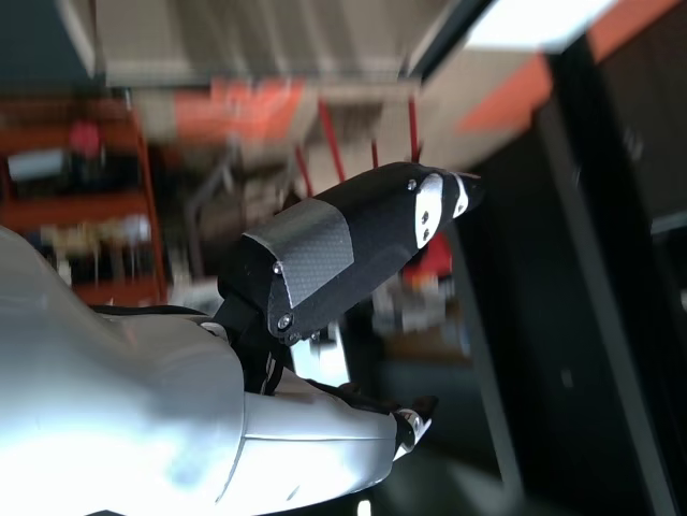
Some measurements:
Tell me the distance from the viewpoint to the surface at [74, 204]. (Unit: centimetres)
132
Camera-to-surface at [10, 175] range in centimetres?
132
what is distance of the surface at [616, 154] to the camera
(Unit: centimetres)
41
